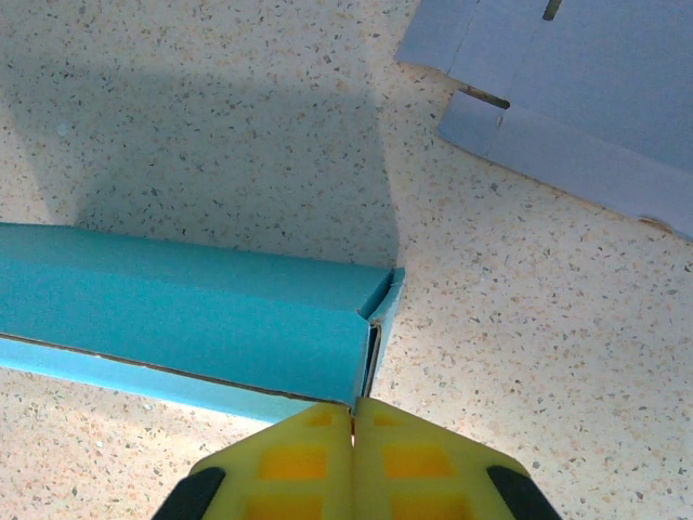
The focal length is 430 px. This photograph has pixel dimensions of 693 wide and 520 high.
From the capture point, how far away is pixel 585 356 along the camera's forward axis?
21.1 cm

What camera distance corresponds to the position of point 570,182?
20.4 centimetres

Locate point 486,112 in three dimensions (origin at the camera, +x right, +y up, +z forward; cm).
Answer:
(6.8, 7.5, 20.8)

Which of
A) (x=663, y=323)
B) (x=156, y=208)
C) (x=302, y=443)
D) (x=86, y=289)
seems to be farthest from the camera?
(x=156, y=208)

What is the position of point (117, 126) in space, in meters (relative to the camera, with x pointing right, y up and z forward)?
(-0.136, 0.082, 0.248)

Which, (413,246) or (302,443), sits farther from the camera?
(413,246)

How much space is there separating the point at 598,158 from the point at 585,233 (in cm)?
3.6

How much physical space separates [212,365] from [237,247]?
0.447ft

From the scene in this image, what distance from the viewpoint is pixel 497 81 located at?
0.659 ft

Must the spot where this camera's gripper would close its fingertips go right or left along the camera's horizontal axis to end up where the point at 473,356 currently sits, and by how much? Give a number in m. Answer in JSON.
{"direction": "right", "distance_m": 0.064}

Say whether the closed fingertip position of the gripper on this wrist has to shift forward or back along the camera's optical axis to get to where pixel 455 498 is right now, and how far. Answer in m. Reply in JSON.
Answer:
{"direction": "back", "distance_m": 0.035}

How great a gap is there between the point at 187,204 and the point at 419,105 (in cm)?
14.0

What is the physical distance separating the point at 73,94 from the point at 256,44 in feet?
0.386

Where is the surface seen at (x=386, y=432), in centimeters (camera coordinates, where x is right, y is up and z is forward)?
(0.7, -3.0, 7.4)

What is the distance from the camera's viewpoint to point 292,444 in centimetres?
7.1

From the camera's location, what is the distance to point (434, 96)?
0.219 metres

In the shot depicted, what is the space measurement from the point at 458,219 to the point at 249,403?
0.149 m

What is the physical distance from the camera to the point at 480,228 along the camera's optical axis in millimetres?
217

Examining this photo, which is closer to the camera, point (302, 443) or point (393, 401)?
point (302, 443)

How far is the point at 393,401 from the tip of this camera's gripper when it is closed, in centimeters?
14.2

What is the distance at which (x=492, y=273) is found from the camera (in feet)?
0.712

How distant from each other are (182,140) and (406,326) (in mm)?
164

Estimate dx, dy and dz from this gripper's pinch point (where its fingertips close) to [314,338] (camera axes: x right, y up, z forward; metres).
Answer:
(-0.010, 0.016, 0.016)

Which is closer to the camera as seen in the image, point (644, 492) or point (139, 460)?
point (644, 492)

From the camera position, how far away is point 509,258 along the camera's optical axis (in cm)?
21.5

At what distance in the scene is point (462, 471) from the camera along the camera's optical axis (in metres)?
0.062

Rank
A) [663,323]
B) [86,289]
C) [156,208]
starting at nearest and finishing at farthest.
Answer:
[86,289] → [663,323] → [156,208]
